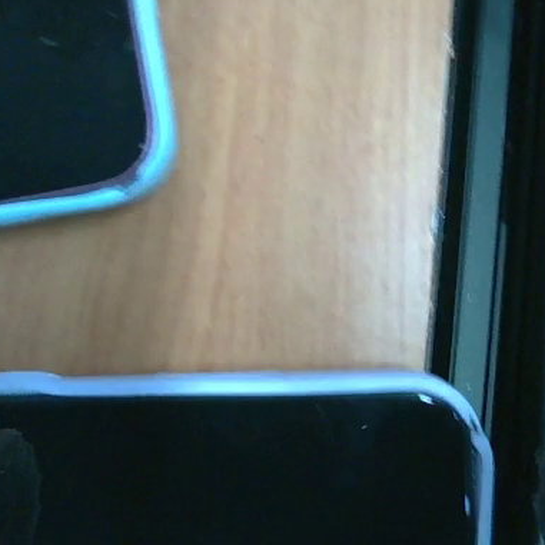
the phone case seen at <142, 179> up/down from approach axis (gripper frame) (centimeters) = 4 up
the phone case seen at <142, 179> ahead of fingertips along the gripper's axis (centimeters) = 4
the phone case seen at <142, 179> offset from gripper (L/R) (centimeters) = 3 left
